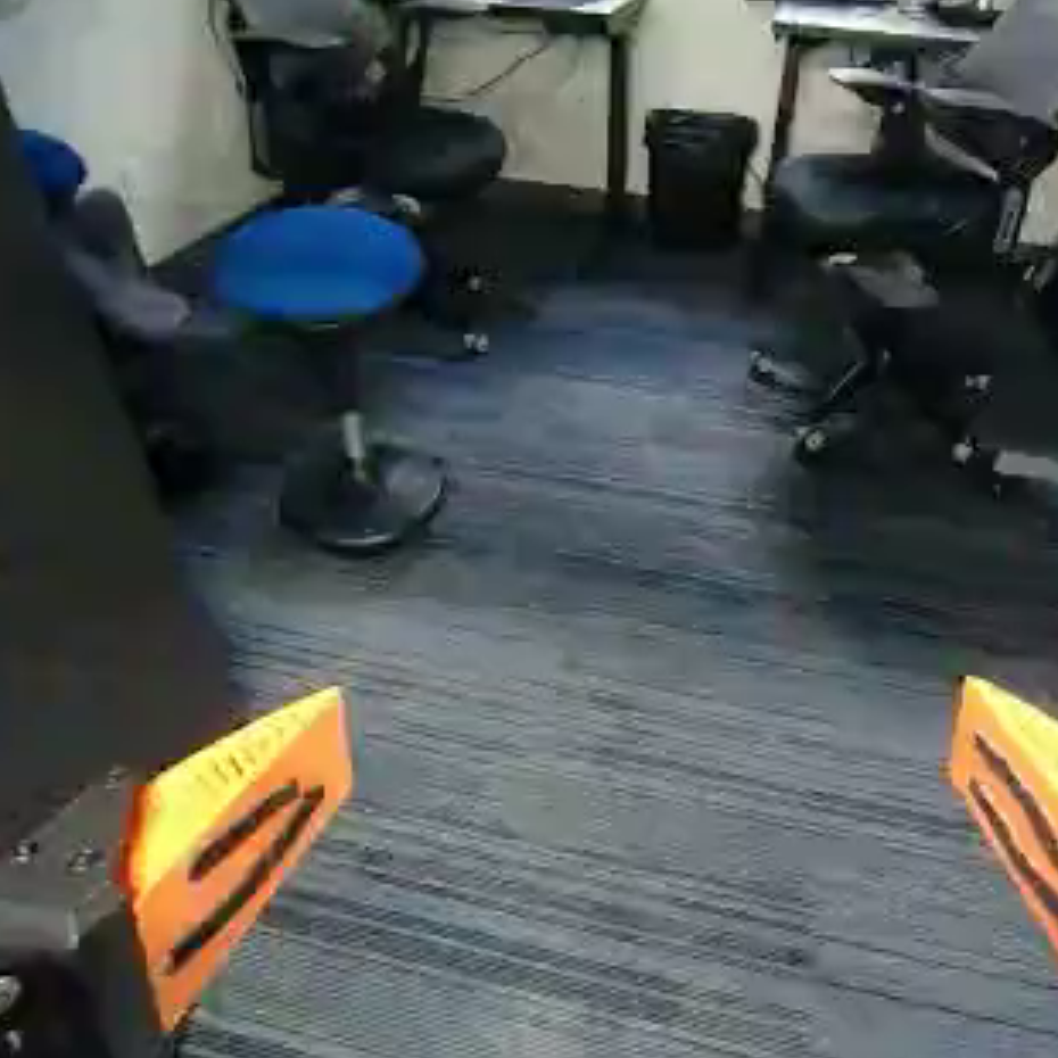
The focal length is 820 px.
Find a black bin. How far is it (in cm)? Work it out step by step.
Location: (697, 151)
Edges: (650, 179), (742, 179)
Size in pixels = 742 - 650 = 92 px
Actual size ≈ 30.6 cm
Depth = focal length · actual size / size in pixels = 820 · 30.6 / 92 = 272.7 cm
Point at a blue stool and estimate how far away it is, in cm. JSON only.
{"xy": [312, 271], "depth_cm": 125.5}
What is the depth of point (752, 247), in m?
2.836
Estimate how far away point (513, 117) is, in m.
2.954
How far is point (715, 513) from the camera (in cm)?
171.0
